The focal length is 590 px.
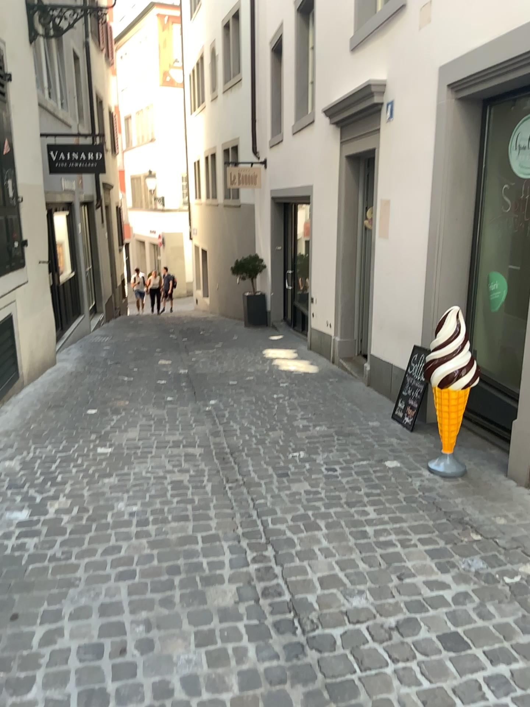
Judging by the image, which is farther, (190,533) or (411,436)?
(411,436)

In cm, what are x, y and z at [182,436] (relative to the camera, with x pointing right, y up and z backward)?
(-60, -61, -423)

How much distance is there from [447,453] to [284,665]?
188 centimetres

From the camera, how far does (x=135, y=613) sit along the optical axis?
2.14m

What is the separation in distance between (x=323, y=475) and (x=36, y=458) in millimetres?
1808

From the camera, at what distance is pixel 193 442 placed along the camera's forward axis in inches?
162

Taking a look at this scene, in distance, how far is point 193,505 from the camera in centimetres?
304

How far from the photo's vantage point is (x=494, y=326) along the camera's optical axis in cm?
418

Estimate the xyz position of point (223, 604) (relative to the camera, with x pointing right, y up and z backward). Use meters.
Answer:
(-0.16, -0.94, -2.19)

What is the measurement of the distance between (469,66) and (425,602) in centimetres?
304

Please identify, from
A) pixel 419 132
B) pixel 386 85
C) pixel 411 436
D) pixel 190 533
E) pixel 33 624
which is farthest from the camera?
pixel 386 85

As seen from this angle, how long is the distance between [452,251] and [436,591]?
2540 mm

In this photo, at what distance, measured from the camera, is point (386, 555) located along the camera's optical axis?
249 cm

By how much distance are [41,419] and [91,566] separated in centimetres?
242

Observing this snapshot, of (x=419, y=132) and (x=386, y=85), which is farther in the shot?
(x=386, y=85)

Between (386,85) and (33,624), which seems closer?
(33,624)

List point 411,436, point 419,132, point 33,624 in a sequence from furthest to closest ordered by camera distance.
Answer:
point 419,132
point 411,436
point 33,624

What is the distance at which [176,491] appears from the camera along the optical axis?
321cm

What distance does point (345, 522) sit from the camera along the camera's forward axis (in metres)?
2.80

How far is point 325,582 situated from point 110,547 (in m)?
0.97

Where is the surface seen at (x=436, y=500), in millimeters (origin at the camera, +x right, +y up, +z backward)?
(868, -758, -3008)

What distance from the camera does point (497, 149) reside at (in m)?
4.06

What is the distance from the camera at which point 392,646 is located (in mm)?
1953
